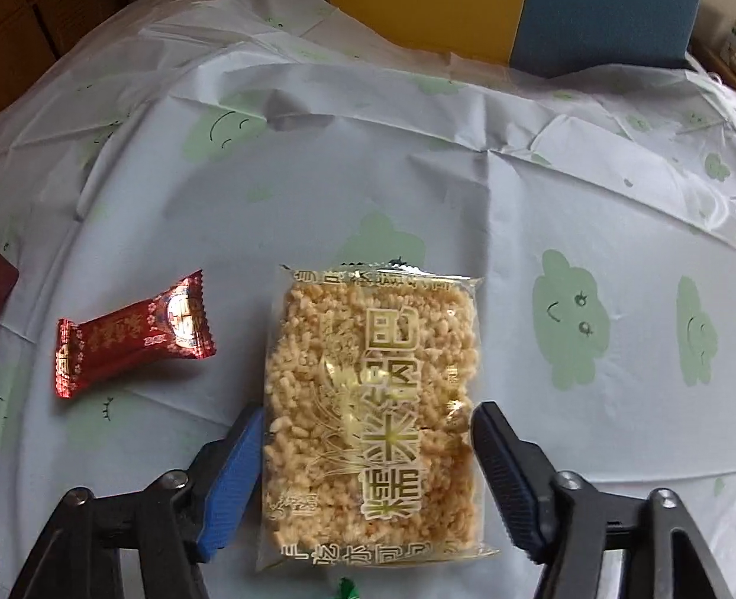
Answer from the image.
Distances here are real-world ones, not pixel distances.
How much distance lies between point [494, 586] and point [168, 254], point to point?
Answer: around 8.0 inches
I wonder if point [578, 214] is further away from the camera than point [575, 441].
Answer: yes
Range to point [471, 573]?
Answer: around 4.1 inches
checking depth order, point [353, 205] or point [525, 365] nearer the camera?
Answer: point [525, 365]
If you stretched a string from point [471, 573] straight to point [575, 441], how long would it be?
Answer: around 2.7 inches
